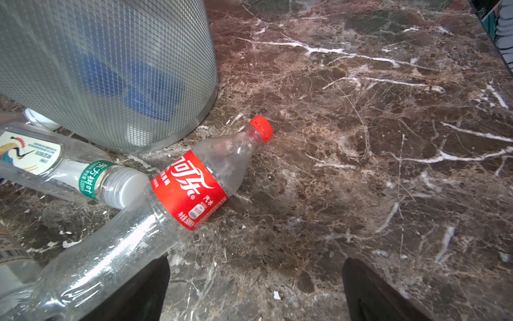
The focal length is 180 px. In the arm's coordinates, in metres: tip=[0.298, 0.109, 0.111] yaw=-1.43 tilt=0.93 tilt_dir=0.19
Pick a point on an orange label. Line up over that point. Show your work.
Orange label: at (187, 190)
Going straight down, the gripper lands at: (259, 265)
Offset right in the picture ≈ -0.058 m
Offset up in the picture ≈ 0.056 m
Picture right, in the arm's axes = (cos(yaw), sin(yaw)) = (cos(-1.43), sin(-1.43)) = (0.140, -0.990)
Picture up, in the arm's axes = (-sin(yaw), cos(yaw)) = (0.990, 0.140)
Move = offset right * picture right + offset up * picture up = -0.058 * (0.140, -0.990) + 0.056 * (0.990, 0.140) = (0.047, 0.065) m
Goal = tip + move = (0.298, 0.109) + (0.047, 0.065) = (0.345, 0.174) m
Length of the move = sqrt(0.047^2 + 0.065^2) = 0.080 m
Lined up already (within 0.02 m)? 0.080 >= 0.02, so no
